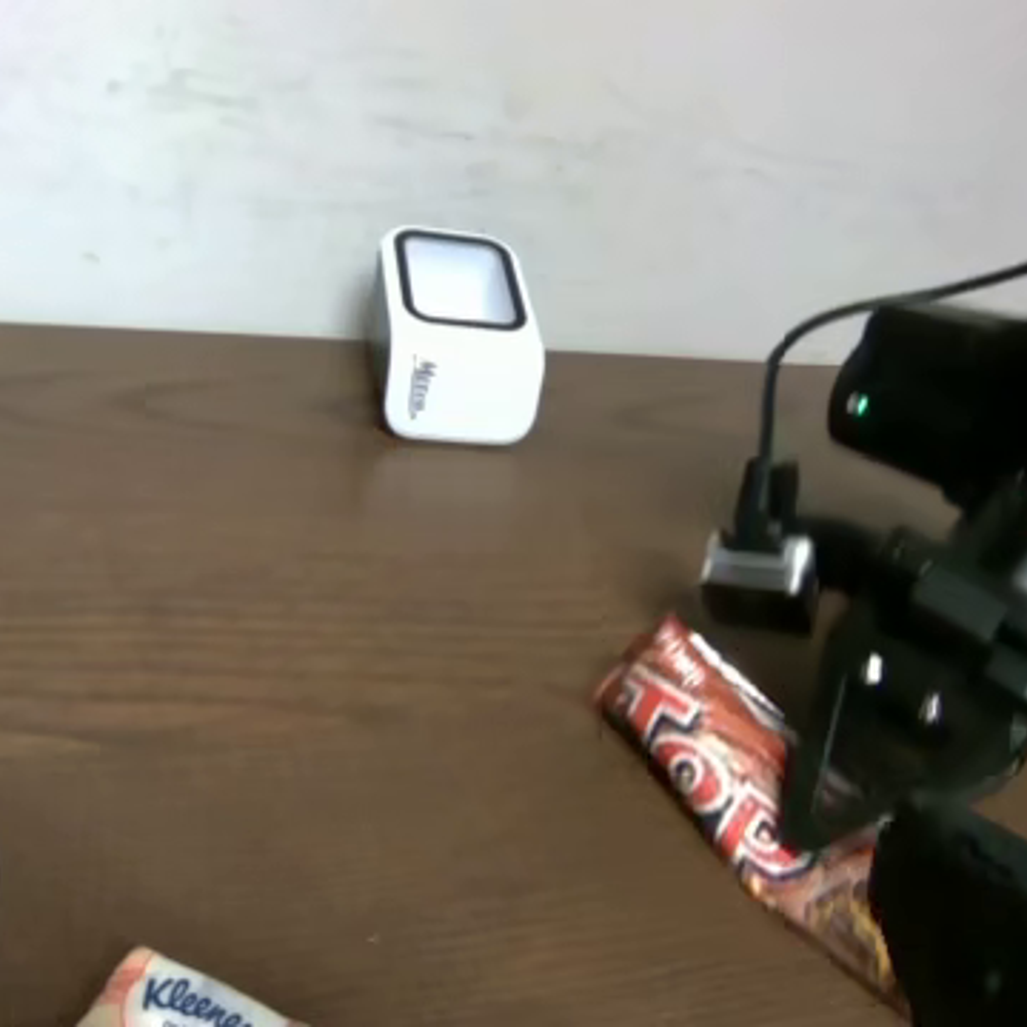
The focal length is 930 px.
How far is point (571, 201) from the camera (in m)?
0.613
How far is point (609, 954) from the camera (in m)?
0.277
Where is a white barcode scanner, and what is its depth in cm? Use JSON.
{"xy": [455, 346], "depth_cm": 49.7}
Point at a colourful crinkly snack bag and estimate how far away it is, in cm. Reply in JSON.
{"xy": [677, 697], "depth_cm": 34.2}
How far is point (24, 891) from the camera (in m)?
0.259
